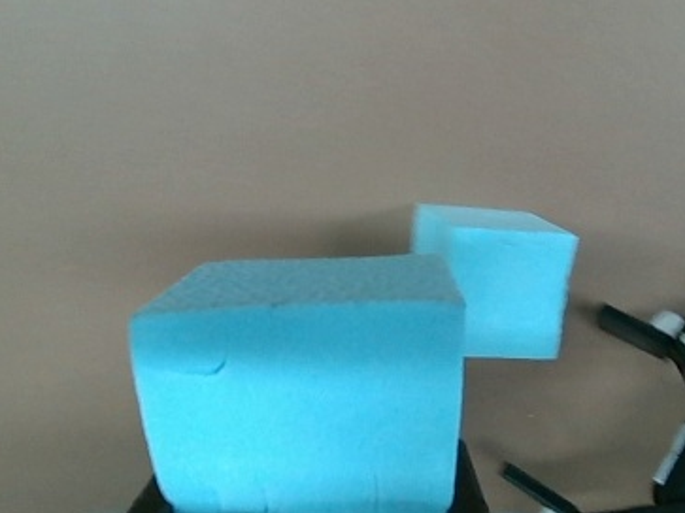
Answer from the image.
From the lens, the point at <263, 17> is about 13.4 inches away.
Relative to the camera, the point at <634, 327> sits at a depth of 14.2 inches.
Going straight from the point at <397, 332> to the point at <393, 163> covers 10.0 inches.
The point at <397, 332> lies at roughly 4.7 inches from the camera.
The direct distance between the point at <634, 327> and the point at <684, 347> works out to 1.2 inches.
